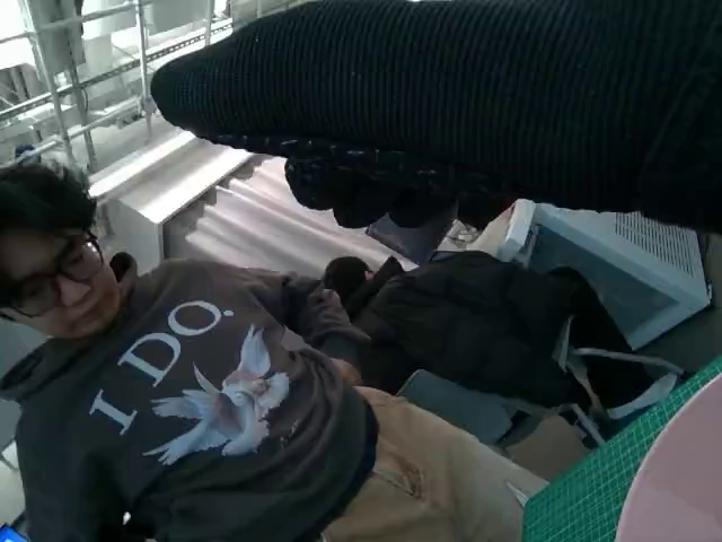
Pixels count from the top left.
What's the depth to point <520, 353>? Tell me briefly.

Maybe 115.3 cm.

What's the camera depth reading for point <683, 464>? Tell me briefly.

About 21.6 cm from the camera.

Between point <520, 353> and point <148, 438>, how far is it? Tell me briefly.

Best guess: 89.8 cm.

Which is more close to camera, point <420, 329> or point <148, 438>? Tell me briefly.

Looks like point <148, 438>.

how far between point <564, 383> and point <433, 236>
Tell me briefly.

About 104.0 cm.

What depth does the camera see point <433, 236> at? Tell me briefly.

206.9 cm or so.

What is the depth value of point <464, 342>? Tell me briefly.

The depth is 119.0 cm.

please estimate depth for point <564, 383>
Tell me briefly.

It's about 114.3 cm away.

